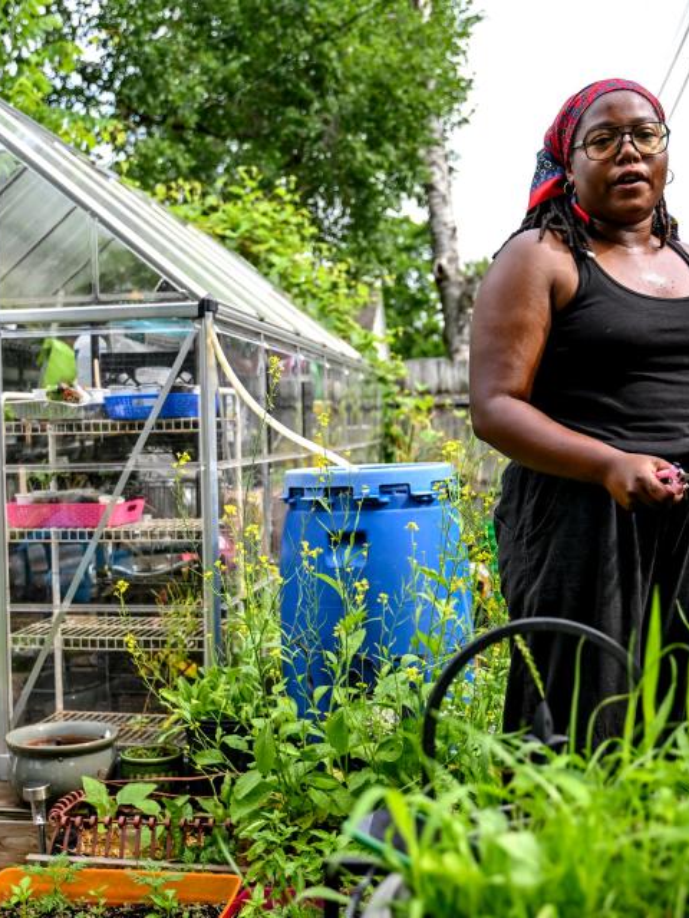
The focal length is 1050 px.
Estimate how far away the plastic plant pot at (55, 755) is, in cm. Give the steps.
Edge pixels: (9, 756), (116, 756)
Actual size: about 33.4 cm
Size in the image = 116 - 9 = 107 px
Depth = focal length * actual size / size in the image = 1050 * 33.4 / 107 = 327.8 cm
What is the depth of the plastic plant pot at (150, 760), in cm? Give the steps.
Edge pixels: (117, 763), (183, 761)
Actual size: about 20.9 cm
Size in the image = sqrt((183 - 117)^2 + (763 - 761)^2) = 66 px
Depth = focal length * actual size / size in the image = 1050 * 20.9 / 66 = 332.5 cm
